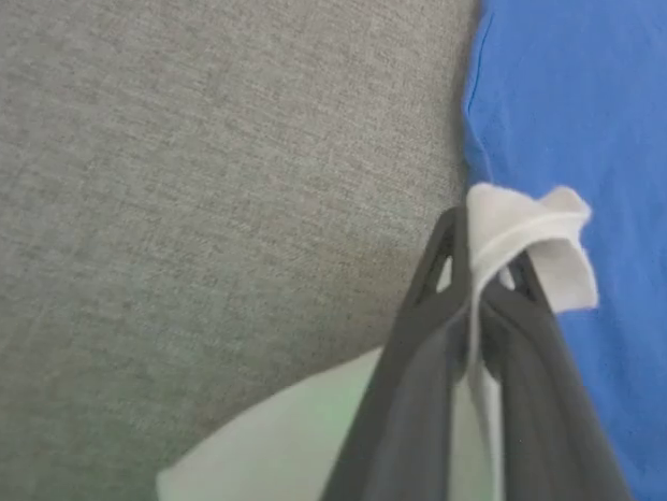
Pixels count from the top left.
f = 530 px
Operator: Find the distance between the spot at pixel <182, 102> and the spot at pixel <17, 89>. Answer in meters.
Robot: 0.034 m
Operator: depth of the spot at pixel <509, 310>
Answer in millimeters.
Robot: 82 mm
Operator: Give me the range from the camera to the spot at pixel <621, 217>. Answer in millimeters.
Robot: 177 mm
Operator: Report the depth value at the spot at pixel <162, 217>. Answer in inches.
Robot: 5.3 in
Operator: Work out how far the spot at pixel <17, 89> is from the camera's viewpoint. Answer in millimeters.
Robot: 133 mm
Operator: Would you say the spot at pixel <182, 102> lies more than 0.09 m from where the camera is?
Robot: Yes
